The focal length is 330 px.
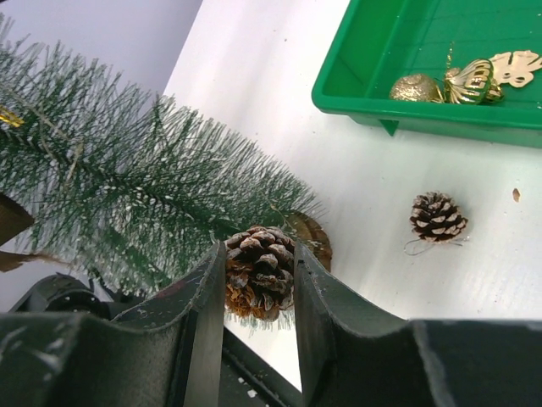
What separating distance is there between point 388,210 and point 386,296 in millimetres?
71

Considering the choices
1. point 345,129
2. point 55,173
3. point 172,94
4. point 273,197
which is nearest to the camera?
point 55,173

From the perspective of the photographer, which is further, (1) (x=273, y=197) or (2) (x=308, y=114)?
(2) (x=308, y=114)

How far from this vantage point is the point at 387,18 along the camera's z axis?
0.315 metres

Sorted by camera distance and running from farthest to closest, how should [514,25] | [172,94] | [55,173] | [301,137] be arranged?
[172,94] → [301,137] → [514,25] → [55,173]

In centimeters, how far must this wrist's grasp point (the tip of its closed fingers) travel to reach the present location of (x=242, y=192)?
7.5

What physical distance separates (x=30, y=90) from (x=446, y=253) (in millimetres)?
278

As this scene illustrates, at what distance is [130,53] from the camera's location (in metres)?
0.630

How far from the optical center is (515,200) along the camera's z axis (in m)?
0.226

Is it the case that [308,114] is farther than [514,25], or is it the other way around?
[308,114]

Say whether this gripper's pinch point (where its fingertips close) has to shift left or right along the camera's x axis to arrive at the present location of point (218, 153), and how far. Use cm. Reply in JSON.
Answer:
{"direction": "left", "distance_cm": 2.9}

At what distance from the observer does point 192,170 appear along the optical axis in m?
0.202

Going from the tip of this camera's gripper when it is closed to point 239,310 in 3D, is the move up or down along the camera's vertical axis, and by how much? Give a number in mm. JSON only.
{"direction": "down", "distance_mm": 26}

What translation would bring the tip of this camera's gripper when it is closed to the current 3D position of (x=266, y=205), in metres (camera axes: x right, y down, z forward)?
(0.001, -0.021, 0.076)

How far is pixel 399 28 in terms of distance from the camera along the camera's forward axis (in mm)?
323

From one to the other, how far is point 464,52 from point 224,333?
35.3cm

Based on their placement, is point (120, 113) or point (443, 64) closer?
point (120, 113)

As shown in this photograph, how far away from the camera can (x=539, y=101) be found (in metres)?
0.231

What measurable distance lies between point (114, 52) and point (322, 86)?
499 millimetres

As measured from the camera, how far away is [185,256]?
210 mm

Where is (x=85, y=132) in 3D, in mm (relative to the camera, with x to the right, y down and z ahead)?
(-100, -39, 176)

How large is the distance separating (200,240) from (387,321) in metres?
0.158

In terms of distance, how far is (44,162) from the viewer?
0.169 meters

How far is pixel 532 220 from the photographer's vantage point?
21.7cm

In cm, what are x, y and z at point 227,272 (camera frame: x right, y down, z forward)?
(-1.9, 2.8, 14.2)

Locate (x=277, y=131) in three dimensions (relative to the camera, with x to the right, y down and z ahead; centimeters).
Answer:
(0.8, -9.0, 39.6)

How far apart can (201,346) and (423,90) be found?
25.6 centimetres
